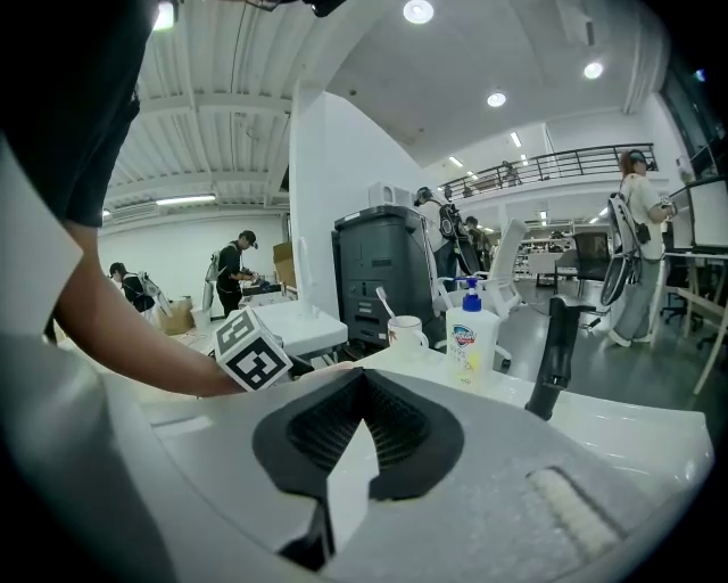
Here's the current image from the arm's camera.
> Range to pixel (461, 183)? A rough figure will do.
5.1 m
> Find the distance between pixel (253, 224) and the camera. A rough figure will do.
3.7 m
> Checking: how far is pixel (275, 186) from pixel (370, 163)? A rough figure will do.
1.8 m
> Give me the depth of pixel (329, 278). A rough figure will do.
1.2 m
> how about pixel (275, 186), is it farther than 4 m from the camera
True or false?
false
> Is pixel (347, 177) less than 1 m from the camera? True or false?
false
